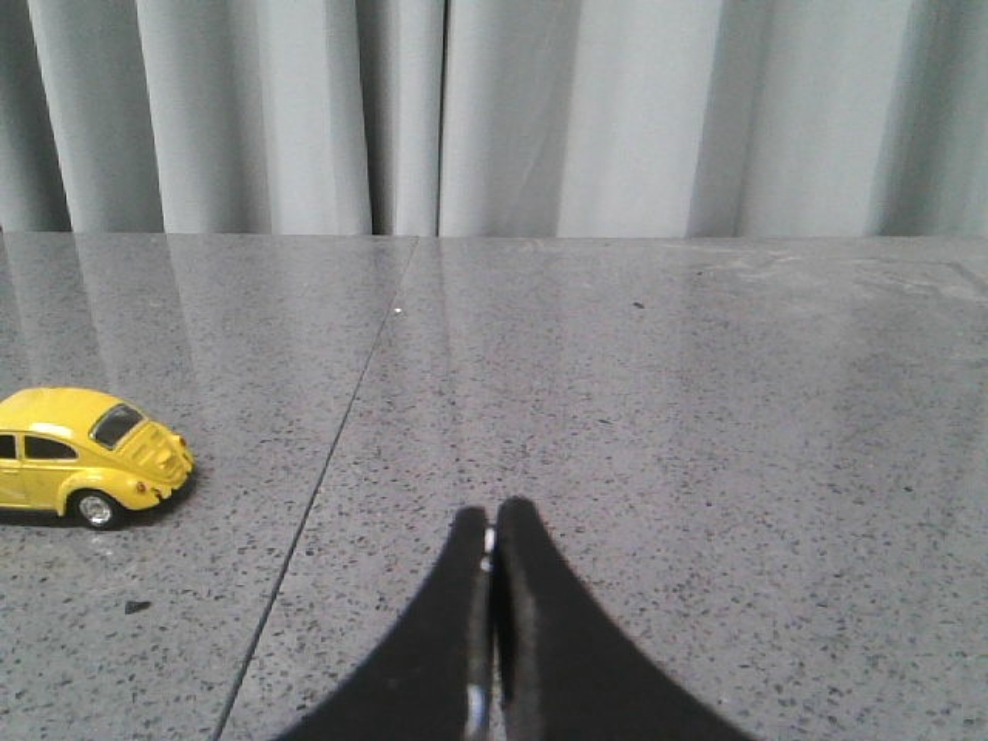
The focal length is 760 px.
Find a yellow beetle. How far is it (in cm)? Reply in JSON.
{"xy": [85, 456], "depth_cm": 27.7}
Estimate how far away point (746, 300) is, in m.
0.526
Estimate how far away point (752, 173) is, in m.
0.673
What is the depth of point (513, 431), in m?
0.351
